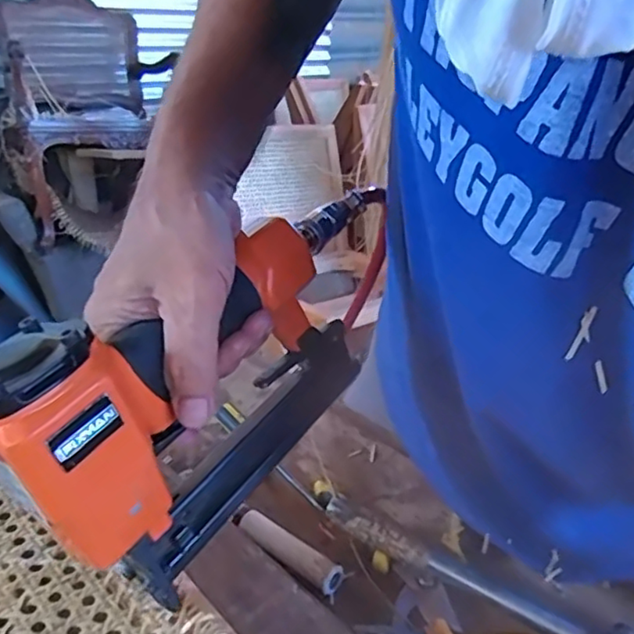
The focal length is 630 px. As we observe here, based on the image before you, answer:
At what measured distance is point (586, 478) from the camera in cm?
31.5

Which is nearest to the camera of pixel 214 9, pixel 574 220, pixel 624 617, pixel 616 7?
pixel 616 7

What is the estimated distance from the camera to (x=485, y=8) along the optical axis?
0.140 metres

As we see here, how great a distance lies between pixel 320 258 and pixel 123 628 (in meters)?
1.715

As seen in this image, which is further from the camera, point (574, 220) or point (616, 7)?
point (574, 220)

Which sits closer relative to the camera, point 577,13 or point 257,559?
point 577,13

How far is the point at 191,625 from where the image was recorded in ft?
1.096

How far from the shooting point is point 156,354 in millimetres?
307

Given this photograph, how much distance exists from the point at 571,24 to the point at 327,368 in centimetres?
30.8

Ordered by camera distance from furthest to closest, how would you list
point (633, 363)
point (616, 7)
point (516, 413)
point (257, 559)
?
point (257, 559) > point (516, 413) > point (633, 363) > point (616, 7)

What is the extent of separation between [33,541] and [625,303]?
354 mm

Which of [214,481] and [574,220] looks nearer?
[574,220]

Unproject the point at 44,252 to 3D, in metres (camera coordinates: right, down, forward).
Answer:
(-0.893, -0.214, 2.042)

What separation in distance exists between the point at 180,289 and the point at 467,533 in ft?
1.173

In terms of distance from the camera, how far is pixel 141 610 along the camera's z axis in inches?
13.66

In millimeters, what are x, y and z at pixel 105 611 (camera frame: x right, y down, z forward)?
(-116, 161, 345)

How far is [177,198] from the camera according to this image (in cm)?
30.4

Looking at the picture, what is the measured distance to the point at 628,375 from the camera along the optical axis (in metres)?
0.246

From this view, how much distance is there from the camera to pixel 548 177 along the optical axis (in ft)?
0.654

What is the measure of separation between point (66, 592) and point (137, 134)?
2.018 m

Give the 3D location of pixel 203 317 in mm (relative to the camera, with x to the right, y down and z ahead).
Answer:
(-54, 0, 298)

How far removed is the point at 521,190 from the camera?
0.207 m

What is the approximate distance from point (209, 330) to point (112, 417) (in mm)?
61
